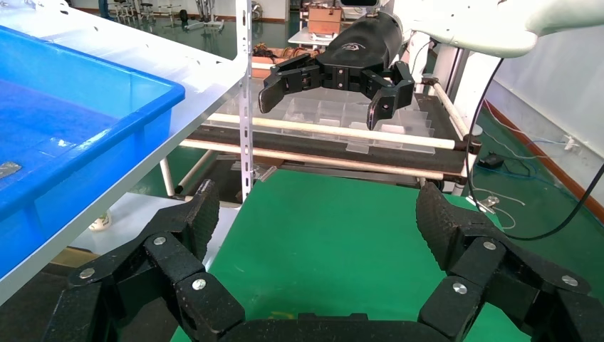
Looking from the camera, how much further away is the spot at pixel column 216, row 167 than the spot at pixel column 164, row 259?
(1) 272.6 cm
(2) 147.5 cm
2
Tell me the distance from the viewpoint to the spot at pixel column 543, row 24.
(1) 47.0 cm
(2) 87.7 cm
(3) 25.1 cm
1
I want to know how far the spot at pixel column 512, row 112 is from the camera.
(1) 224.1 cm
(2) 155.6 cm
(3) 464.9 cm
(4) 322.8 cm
4
